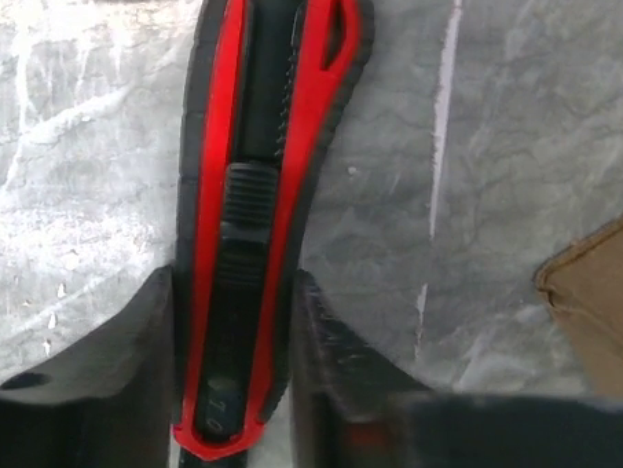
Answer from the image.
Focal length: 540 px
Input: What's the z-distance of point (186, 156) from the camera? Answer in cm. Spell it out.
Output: Twelve centimetres.
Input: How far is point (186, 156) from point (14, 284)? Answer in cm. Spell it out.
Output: Seven centimetres.
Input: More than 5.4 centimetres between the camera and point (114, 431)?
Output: Yes.
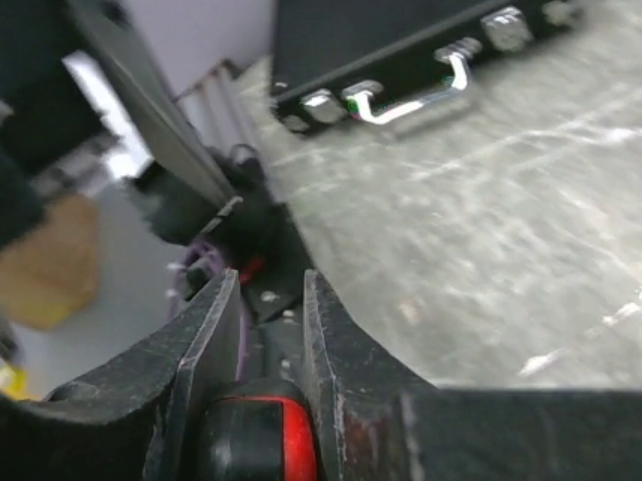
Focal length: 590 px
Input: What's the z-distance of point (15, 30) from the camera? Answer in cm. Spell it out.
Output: Twenty-one centimetres.
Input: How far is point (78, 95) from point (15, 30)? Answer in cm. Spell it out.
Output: Four centimetres.
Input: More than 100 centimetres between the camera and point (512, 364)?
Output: No.
